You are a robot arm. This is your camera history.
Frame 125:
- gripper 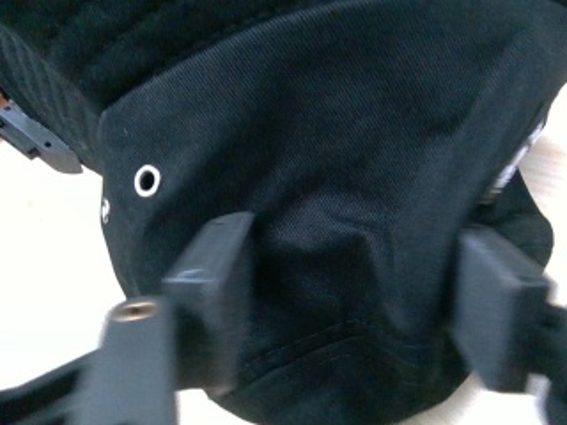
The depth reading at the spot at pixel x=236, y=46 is 89 mm.
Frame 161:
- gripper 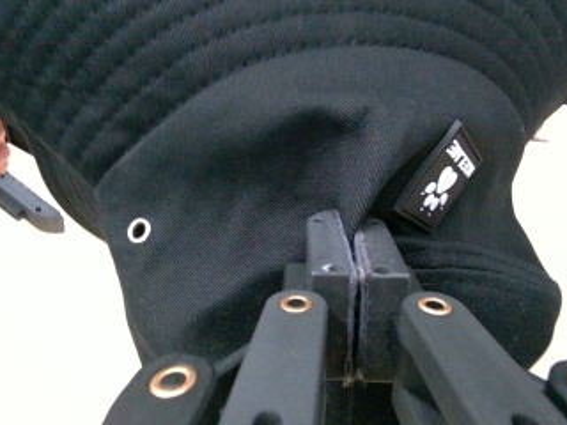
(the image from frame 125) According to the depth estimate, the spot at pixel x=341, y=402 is 113 mm from the camera.
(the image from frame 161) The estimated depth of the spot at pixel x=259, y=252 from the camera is 97 mm.
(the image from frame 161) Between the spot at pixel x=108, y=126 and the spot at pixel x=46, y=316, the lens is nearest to the spot at pixel x=108, y=126.
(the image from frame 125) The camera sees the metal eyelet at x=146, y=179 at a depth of 105 mm.
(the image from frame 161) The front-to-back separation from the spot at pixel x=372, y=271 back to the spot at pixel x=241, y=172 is 25 mm.
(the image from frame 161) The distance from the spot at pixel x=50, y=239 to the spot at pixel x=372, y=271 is 359 mm.
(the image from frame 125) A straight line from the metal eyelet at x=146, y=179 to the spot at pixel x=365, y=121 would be 59 mm long.
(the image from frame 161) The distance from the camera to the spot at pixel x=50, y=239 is 356 mm.
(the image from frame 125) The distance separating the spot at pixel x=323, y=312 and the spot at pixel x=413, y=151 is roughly 50 mm.
